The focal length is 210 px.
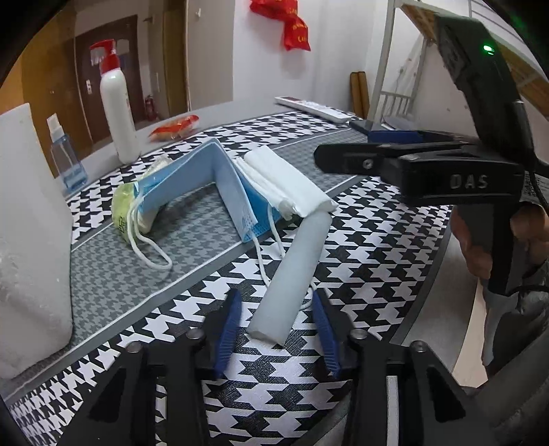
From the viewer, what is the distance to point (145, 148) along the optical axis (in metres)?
0.271

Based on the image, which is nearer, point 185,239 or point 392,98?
point 185,239

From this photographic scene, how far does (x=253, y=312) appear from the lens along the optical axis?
125mm

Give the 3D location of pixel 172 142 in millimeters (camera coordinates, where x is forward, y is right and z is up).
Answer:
(281, -165, 152)

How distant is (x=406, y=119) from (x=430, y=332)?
183.8 centimetres

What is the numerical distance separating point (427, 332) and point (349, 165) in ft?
0.427

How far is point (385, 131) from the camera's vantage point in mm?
168

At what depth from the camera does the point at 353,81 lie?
1.633m

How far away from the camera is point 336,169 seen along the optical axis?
0.113 metres

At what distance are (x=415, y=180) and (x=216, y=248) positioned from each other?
5.37 inches

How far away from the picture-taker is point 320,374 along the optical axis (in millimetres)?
101

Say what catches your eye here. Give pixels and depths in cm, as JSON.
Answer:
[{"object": "houndstooth tabletop", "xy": [370, 240], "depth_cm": 16.9}, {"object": "white folded cloth", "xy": [291, 183], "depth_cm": 18.5}, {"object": "pale foam strip", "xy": [296, 271], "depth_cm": 13.1}]

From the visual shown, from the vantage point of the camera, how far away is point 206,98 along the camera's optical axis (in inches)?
53.20

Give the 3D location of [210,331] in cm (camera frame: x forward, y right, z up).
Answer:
(8.1, -2.8, -4.0)

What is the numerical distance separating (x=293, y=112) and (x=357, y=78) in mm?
2034

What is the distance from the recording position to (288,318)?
116 millimetres

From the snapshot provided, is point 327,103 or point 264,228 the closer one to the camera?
point 264,228

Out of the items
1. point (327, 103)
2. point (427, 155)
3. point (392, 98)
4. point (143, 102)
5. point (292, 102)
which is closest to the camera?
point (427, 155)
